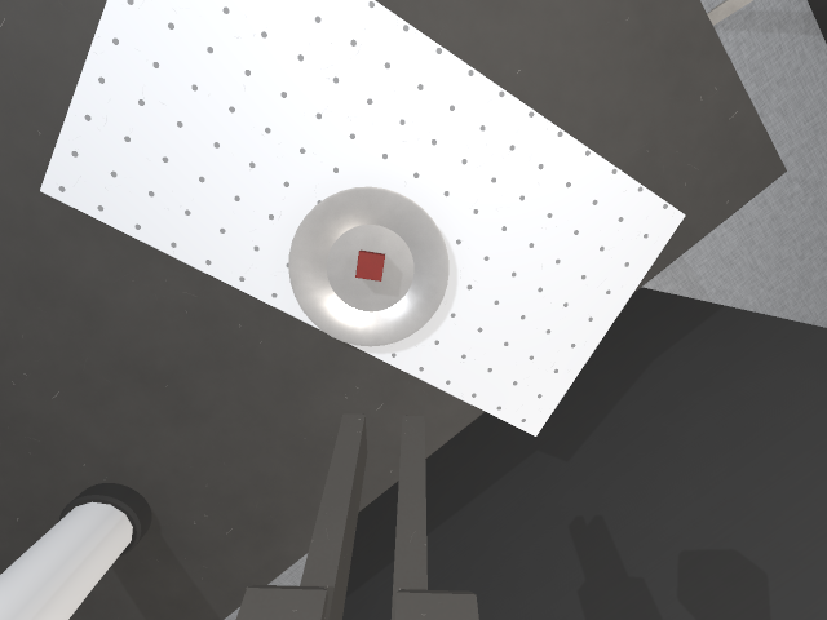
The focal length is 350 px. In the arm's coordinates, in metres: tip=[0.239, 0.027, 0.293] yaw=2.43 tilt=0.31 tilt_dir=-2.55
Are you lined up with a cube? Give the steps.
Cube: pixel (370, 265)
Going straight down, the gripper lands at: (385, 302)
Offset right in the picture ≈ -0.016 m
Offset up in the picture ≈ 0.043 m
Picture right, in the arm's axes = (cos(yaw), sin(yaw)) = (cos(2.43), sin(2.43)) = (-0.757, 0.653)
Picture up, in the arm's axes = (-sin(yaw), cos(yaw)) = (-0.653, -0.757)
Move = offset right × picture right + offset up × picture up = -0.016 × (-0.757, 0.653) + 0.043 × (-0.653, -0.757) = (-0.016, -0.043) m
Target = tip + move = (0.239, 0.027) + (-0.016, -0.043) = (0.223, -0.016) m
Length of the move = √((-0.016)² + (-0.043)²) = 0.046 m
Lined up (within 0.02 m)? 0.046 ≥ 0.02, so no
